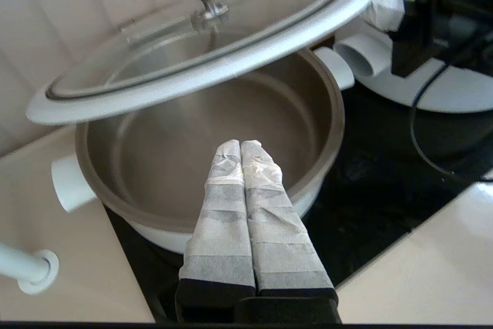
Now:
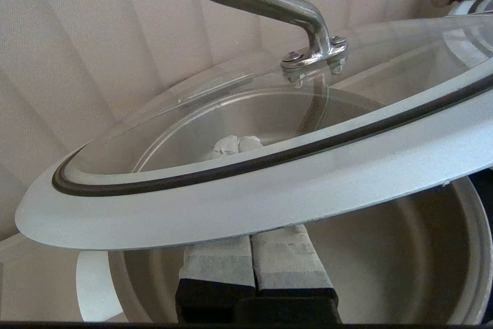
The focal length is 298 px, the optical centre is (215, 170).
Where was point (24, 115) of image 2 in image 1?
out of view
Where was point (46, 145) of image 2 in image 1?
[12, 84]
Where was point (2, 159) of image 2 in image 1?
out of view
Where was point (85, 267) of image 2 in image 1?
[59, 170]
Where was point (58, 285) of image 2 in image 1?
[35, 201]
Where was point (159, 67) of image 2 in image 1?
[111, 14]
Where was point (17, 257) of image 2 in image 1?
out of view
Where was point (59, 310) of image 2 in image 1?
[38, 219]
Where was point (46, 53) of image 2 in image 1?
out of view
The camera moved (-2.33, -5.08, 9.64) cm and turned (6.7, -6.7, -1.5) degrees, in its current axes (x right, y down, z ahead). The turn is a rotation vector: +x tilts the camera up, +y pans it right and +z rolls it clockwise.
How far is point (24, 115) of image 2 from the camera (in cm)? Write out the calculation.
Same point in image 1: out of view, so can't triangulate
Depth ≈ 37.0 cm
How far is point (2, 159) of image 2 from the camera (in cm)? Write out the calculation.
Same point in image 1: out of view, so can't triangulate
Depth ≈ 39.1 cm
